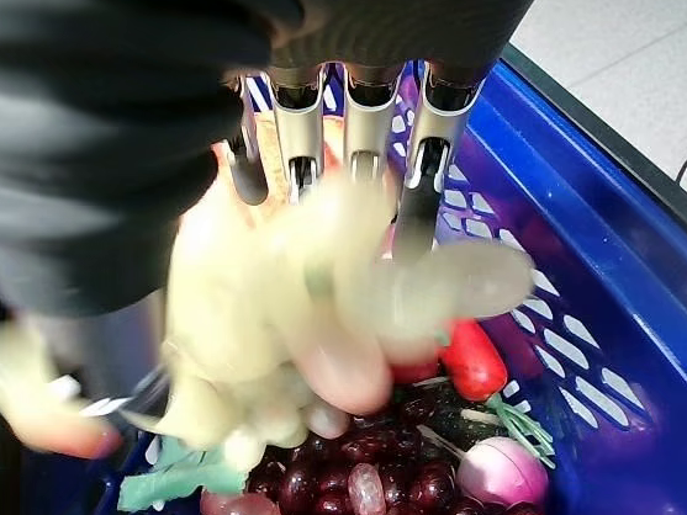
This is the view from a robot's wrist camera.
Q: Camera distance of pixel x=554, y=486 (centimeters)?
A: 24.2
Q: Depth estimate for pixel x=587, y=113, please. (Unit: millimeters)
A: 189
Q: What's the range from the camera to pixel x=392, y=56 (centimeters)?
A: 7.8
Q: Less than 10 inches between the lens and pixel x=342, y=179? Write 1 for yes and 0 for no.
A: 1
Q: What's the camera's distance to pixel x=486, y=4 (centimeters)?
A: 6.6
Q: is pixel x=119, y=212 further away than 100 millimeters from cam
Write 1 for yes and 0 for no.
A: 0
